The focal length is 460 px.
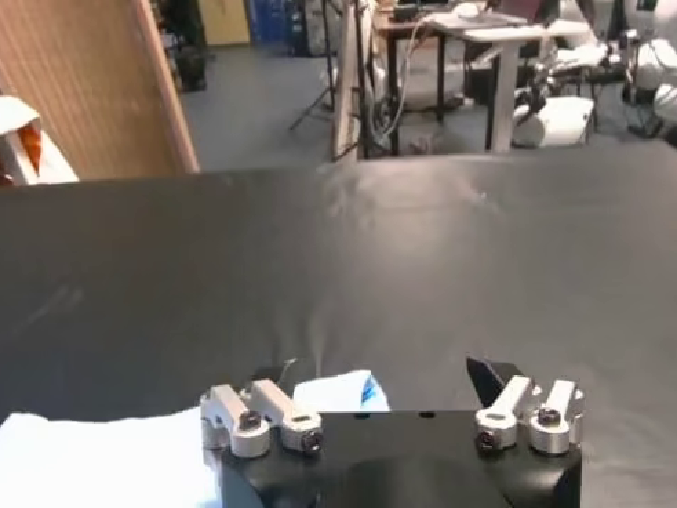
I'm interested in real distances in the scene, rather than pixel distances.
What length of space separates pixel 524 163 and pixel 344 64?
201.4cm

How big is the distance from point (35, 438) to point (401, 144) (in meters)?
2.742

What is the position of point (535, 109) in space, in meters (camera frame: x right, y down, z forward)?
(0.747, -0.545, 1.680)

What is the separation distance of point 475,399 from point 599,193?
11.41 inches

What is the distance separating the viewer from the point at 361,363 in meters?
0.276

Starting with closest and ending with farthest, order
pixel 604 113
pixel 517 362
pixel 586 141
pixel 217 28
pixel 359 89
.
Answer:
1. pixel 517 362
2. pixel 359 89
3. pixel 586 141
4. pixel 604 113
5. pixel 217 28

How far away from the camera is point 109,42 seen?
5.594ft

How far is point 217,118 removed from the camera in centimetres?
379.9

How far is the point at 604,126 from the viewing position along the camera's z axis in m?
2.837

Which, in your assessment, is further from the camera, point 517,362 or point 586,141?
point 586,141

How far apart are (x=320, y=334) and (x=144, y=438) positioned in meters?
0.118

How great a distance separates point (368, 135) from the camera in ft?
7.289

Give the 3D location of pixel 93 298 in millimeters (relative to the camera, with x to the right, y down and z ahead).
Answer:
(-191, 35, 363)

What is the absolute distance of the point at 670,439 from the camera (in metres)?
0.213

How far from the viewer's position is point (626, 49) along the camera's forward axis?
1133mm

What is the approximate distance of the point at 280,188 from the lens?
501 mm

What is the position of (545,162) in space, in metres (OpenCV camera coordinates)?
(0.231, -0.102, 0.495)

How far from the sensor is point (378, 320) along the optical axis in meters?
0.307

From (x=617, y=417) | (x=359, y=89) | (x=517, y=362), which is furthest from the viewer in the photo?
(x=359, y=89)

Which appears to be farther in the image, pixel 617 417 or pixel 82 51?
pixel 82 51

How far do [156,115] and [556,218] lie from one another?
6.063ft

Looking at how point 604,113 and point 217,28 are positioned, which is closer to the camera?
point 604,113

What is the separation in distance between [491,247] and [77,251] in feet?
1.211
